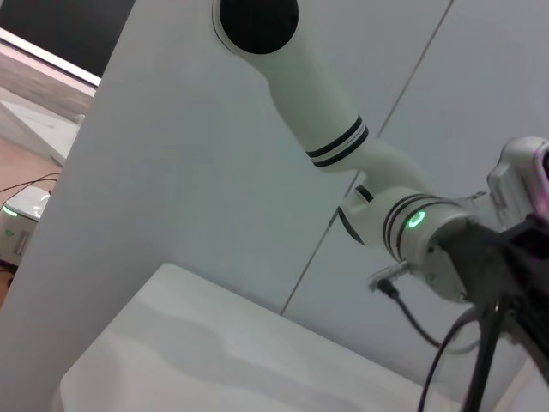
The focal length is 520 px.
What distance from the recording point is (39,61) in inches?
143.01

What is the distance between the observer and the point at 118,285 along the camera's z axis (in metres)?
0.760

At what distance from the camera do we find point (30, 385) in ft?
2.607

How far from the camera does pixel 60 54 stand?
3.740 meters

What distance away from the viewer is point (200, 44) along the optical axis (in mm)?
687

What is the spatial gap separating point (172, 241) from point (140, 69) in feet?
0.789

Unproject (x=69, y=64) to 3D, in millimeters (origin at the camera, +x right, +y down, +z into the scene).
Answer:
(-1477, -1003, 3684)

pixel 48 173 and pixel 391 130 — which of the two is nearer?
pixel 391 130

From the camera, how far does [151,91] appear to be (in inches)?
27.53

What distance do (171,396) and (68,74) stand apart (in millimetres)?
3683

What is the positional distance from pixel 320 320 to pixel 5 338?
1.536ft

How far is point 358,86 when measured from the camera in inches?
27.73

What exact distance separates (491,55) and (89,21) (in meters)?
3.579

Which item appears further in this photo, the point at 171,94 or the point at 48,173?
the point at 48,173

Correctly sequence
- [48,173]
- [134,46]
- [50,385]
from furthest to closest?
[48,173], [50,385], [134,46]

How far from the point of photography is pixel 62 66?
3682 millimetres

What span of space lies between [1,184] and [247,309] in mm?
1899

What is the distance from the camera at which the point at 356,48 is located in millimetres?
693

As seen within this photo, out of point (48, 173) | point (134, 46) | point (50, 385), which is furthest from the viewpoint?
point (48, 173)

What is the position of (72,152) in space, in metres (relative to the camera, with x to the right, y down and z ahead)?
(-0.284, -0.076, 0.716)

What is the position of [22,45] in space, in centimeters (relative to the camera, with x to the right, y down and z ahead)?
(-180.2, -113.8, 366.9)

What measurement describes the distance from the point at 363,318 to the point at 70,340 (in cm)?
43.7
